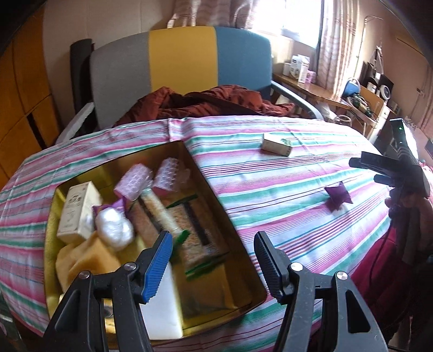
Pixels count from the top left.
From this vantage point, how far off is the gold tin box located at 212,197? Tell me briefly.
Roughly 214 mm.
Work out which of point 294,195 and point 111,260 is closer to the camera. Tell me briefly.
Point 111,260, by the look of it.
Check if point 285,156 is closer to camera than the rust-red cloth located at 205,103.
Yes.
